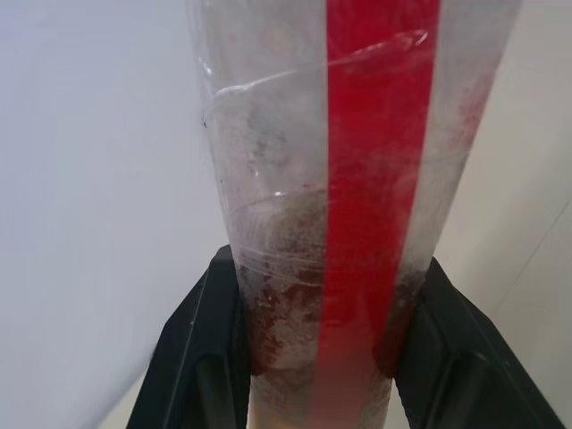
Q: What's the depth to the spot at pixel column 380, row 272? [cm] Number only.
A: 6.0
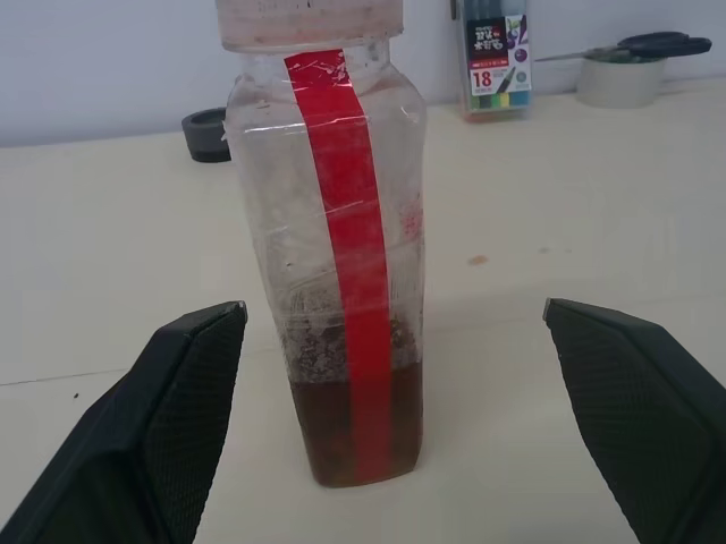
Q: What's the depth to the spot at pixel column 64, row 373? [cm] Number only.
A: 21.9
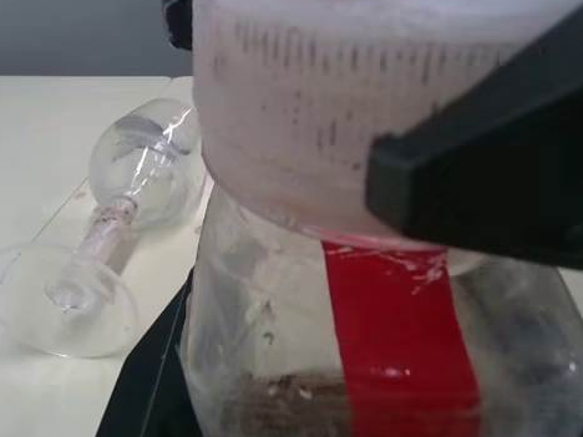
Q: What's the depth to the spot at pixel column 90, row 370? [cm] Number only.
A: 23.3
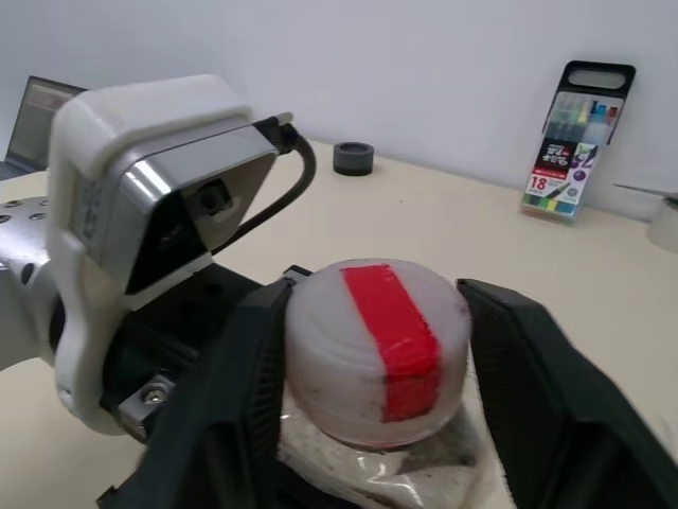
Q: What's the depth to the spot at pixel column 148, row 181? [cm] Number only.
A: 8.7
